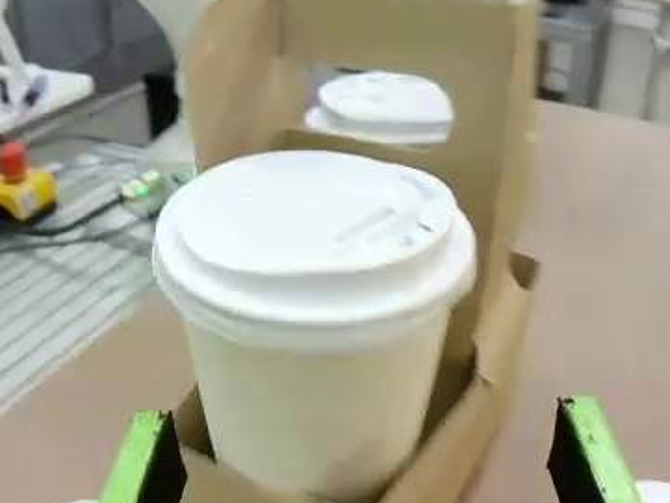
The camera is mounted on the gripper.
[request] What depth would a depth sensor at the camera report for the point at x=136, y=481?
[A] 6.3 cm
[B] 11.3 cm
[reply] [B] 11.3 cm
[request] Is the point at x=355, y=377 at less than 9.9 cm from the camera?
[A] Yes
[B] No
[reply] [B] No
[request] the depth at the point at x=232, y=190?
[A] 18.7 cm
[B] 8.9 cm
[C] 2.0 cm
[D] 4.3 cm
[reply] [A] 18.7 cm
